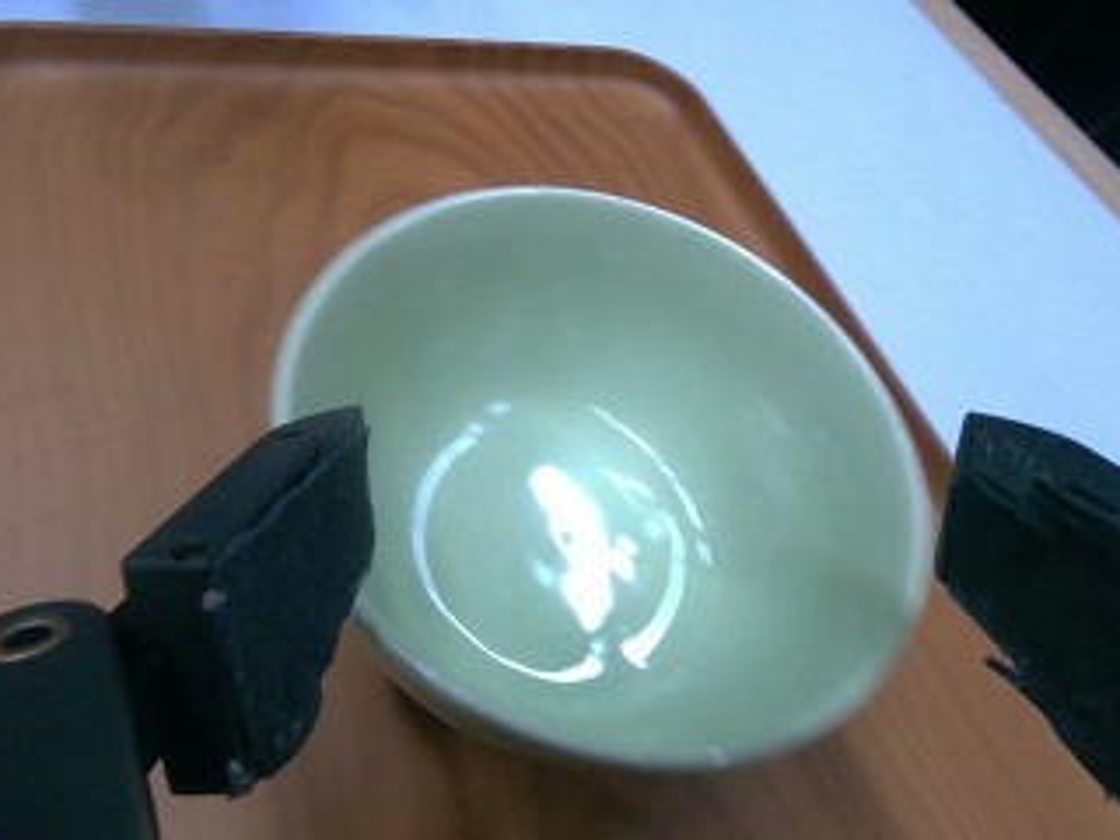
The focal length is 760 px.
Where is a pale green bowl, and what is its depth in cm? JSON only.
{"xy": [638, 600], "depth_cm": 17.7}
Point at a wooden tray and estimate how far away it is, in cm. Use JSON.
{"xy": [141, 173], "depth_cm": 22.4}
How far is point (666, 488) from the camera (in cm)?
18.8
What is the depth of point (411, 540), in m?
0.171
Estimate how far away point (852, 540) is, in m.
0.155
